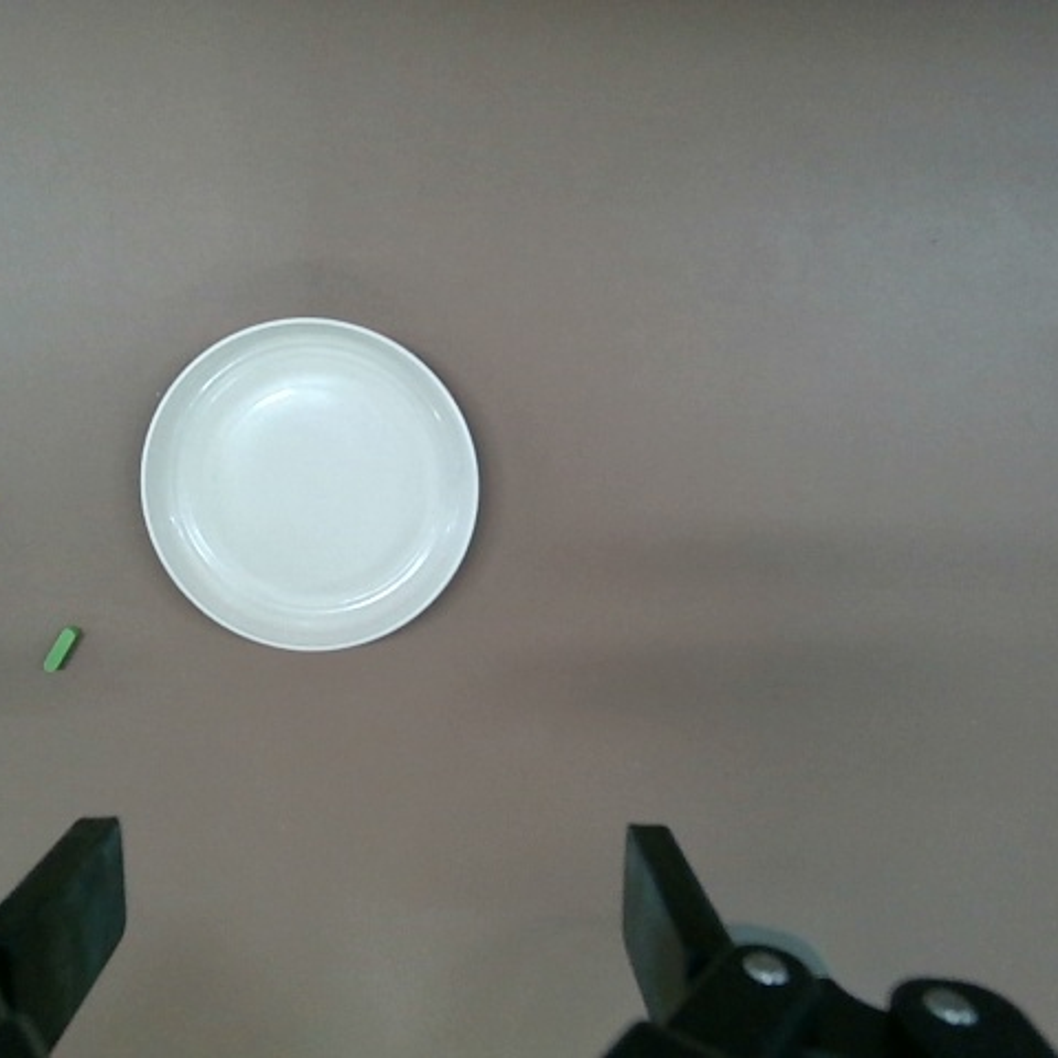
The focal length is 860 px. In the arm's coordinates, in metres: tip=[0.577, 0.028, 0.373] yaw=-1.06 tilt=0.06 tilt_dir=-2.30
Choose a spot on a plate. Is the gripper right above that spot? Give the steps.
Plate: pixel (311, 486)
Where the gripper would land: (403, 527)
Gap right in the image ≈ -0.055 m
Gap up in the image ≈ 0.026 m
Image right, in the arm's axes = (cos(yaw), sin(yaw)) = (cos(-1.06), sin(-1.06)) = (0.489, -0.872)
Image up, in the arm's axes = (-sin(yaw), cos(yaw)) = (0.872, 0.489)
Move = gap right · image right + gap up · image up = -0.055 · (0.489, -0.872) + 0.026 · (0.872, 0.489) = (-0.004, 0.061) m
New position = tip + move = (0.577, 0.028) + (-0.004, 0.061) = (0.573, 0.089) m
Distance to move = √((-0.004)² + 0.061²) = 0.061 m
Lined up (within 0.02 m)? 0.061 ≥ 0.02, so no
